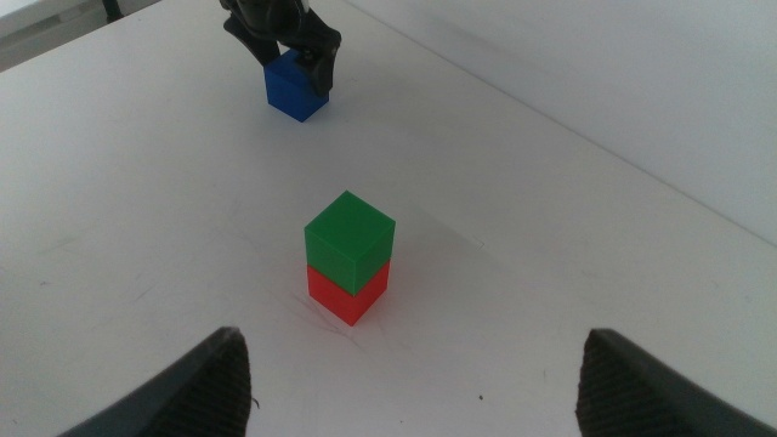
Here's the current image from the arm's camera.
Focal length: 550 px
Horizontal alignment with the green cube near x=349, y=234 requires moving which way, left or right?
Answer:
Going by the photo, left.
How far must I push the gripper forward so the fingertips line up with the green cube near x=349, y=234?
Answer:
27.4 centimetres more.
